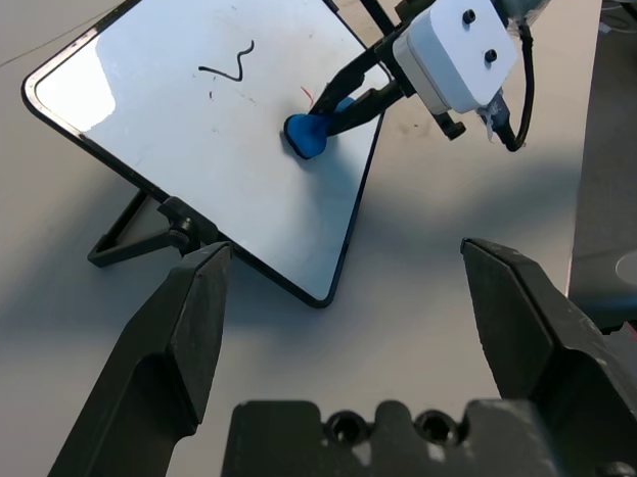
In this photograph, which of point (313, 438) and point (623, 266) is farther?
point (623, 266)

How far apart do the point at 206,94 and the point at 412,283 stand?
0.181 meters

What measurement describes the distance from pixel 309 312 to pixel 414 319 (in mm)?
68

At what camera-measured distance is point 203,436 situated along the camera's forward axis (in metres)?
0.208

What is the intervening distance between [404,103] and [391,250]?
18.4cm

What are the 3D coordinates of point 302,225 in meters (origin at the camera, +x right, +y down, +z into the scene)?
(-0.011, -0.009, 0.267)

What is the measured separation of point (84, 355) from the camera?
0.753ft

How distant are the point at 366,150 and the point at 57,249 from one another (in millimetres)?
244

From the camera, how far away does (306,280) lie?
253 millimetres

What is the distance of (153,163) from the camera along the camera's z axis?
20.9 centimetres

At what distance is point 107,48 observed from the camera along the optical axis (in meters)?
0.212

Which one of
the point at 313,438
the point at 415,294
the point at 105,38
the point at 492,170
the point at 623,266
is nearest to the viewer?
the point at 313,438

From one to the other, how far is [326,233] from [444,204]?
4.16 inches

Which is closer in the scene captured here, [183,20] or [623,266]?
[183,20]

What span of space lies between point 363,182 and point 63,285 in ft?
0.738

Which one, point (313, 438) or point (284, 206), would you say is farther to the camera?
point (284, 206)

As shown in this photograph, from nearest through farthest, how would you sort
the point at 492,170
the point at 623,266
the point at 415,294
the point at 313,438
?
1. the point at 313,438
2. the point at 415,294
3. the point at 492,170
4. the point at 623,266

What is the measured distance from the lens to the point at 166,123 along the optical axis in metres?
0.222

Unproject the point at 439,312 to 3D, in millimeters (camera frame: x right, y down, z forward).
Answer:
(79, 48, 263)

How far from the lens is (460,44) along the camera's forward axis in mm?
202

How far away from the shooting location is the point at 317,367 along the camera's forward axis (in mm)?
236

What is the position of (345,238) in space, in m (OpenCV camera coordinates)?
(0.019, 0.000, 0.290)

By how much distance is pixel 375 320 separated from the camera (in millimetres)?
257
